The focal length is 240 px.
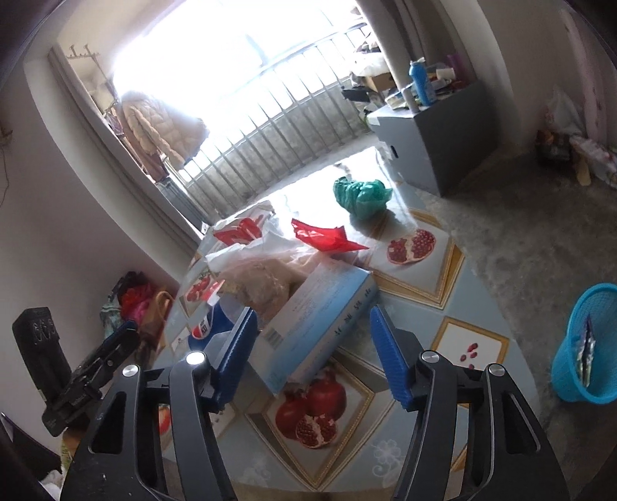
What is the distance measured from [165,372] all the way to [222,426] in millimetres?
229

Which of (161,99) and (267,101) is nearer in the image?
(161,99)

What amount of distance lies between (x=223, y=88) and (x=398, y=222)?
2.269m

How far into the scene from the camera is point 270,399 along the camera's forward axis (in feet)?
0.714

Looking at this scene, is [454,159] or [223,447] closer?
[223,447]

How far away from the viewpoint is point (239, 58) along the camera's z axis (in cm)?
152.7

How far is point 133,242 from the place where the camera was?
1027 millimetres

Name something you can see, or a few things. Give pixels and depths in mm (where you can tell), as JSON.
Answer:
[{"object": "light blue box", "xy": [316, 320], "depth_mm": 222}, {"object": "blue bin", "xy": [590, 347]}]

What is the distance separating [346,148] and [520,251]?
1.753 meters

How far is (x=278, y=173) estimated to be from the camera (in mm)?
2320

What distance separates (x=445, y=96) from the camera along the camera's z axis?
709mm

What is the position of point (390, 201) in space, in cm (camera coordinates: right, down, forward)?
(11.0, -7.8, 33.7)

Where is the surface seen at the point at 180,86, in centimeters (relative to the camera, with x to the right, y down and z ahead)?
(-130.0, -160.0, 155.6)

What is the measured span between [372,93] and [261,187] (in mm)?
1482

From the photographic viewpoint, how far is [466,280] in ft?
0.637

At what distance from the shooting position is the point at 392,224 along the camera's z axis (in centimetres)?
30.2

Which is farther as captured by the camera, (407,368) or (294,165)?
(294,165)

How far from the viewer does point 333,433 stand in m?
0.162
